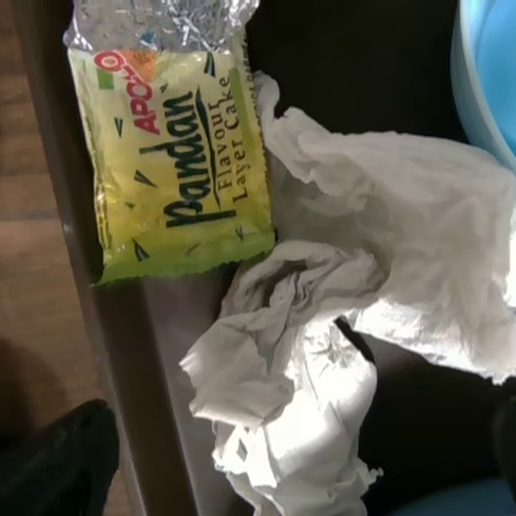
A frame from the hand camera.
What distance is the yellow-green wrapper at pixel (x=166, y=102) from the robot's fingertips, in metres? Looks like 0.101 metres.
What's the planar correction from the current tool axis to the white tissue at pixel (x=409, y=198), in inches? It's 1.1 inches right and 1.4 inches up.
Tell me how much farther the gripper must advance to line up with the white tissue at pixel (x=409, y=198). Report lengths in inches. 1.5 inches in the pointing direction.
